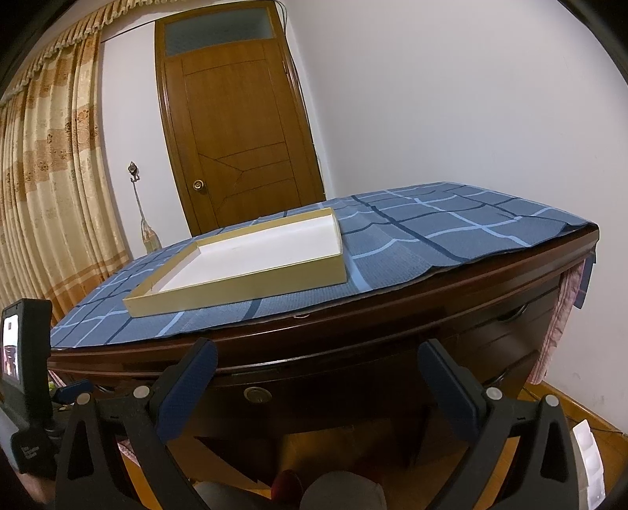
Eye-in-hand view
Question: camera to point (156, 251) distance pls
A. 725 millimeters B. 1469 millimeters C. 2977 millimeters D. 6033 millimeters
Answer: A

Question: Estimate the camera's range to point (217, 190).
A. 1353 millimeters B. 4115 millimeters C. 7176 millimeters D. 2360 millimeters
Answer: A

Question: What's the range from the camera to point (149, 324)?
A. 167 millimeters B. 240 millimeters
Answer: B

